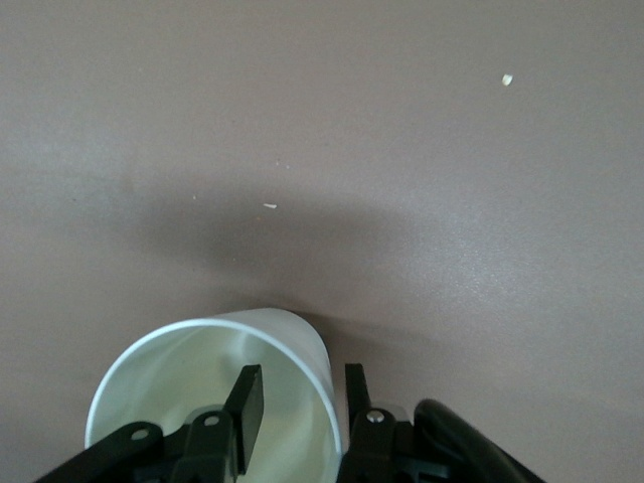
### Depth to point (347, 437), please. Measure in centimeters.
Maybe 18.7 cm.

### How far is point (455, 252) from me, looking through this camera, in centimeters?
That's 18.2 cm.

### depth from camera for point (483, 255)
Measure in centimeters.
Around 18.1 cm.

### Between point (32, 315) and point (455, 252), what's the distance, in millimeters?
Around 218 mm, point to point.

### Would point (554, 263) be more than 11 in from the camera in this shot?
no

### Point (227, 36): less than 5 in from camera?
no

